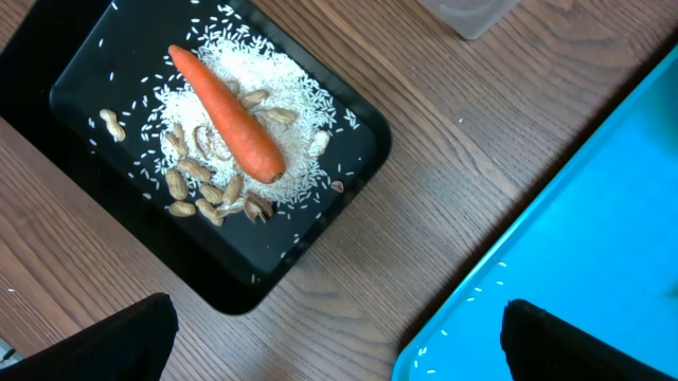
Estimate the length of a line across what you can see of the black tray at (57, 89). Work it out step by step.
Physical size ≈ 18.9 cm
Edges: (101, 204), (267, 19)
Apparent size = √((267 - 101)² + (204 - 19)²) = 249 px
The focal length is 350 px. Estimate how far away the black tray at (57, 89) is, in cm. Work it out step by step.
Distance from the camera = focal length · physical size / apparent size = 350 · 18.9 / 249 = 26.6 cm
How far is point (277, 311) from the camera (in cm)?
29.0
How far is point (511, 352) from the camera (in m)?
0.091
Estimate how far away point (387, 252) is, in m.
0.276
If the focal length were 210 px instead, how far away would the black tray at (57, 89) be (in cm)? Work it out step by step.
Distance from the camera = focal length · physical size / apparent size = 210 · 18.9 / 249 = 15.9 cm
